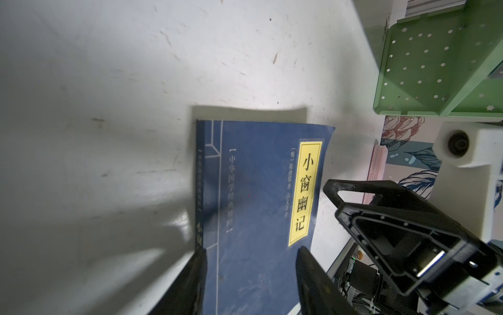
(1) In tool terms, how much left/right and up/down until the tool tip points at the book near x=259, y=162?
Solution: 0.7 cm to the right, then 3.2 cm up.
(2) How far ahead of the fingertips, along the approach axis, is the book near x=259, y=162?
Solution: 3.9 cm.
